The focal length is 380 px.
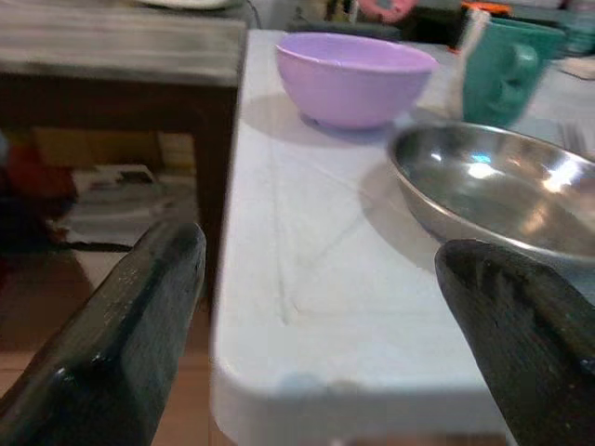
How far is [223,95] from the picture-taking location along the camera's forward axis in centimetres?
47.1

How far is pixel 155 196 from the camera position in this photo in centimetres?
96.8

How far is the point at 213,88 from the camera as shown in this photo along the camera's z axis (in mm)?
464

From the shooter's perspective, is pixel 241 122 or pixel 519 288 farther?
pixel 241 122

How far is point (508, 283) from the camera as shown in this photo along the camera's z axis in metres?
0.075

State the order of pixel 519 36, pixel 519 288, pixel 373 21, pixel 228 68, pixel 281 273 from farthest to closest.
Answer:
1. pixel 373 21
2. pixel 228 68
3. pixel 519 36
4. pixel 281 273
5. pixel 519 288

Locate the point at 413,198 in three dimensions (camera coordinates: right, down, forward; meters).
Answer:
(0.064, -0.014, 0.215)

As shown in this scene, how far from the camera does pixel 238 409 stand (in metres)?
0.143

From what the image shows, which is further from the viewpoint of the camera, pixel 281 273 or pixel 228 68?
pixel 228 68

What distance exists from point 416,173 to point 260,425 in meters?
0.190

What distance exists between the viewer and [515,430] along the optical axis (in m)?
0.073

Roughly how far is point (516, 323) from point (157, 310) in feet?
0.220

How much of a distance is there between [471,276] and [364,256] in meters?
0.110

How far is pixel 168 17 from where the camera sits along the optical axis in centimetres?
75.5

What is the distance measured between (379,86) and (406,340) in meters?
0.194

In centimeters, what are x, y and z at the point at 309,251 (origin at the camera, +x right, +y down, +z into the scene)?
(0.4, 1.5, 19.6)

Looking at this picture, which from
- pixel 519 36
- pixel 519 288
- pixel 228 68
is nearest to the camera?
pixel 519 288

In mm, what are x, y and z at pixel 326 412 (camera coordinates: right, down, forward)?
(9, 69, 137)

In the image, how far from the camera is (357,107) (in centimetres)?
29.6

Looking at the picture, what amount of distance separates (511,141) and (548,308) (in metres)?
0.256

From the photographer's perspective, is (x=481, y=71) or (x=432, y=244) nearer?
(x=432, y=244)

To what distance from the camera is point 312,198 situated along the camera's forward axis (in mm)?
239
